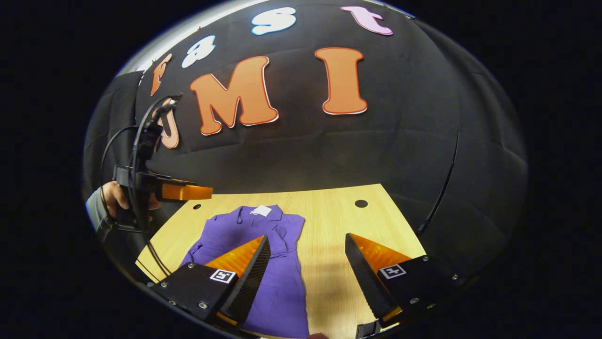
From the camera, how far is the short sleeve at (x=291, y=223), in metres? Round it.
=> 0.53 metres
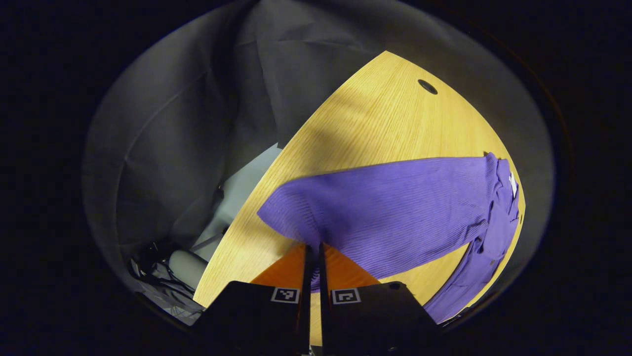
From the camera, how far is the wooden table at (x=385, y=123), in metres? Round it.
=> 0.19 metres
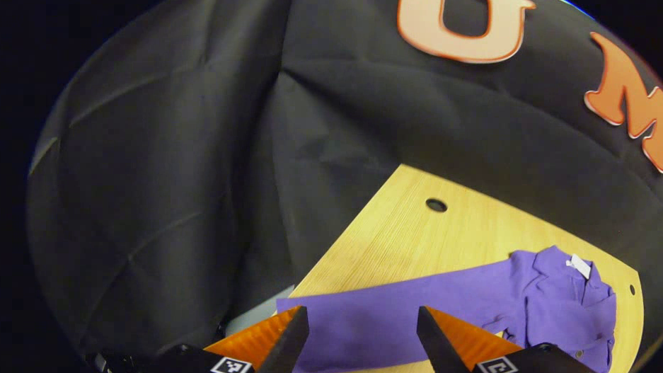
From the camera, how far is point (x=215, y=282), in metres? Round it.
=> 0.57 metres
